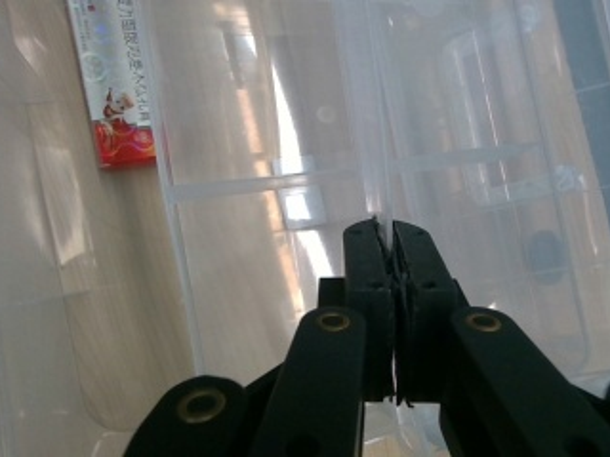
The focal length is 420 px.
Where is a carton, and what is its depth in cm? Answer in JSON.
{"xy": [121, 86], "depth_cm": 24.5}
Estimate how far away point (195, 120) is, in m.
0.288
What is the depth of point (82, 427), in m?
0.247
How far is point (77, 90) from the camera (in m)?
0.263
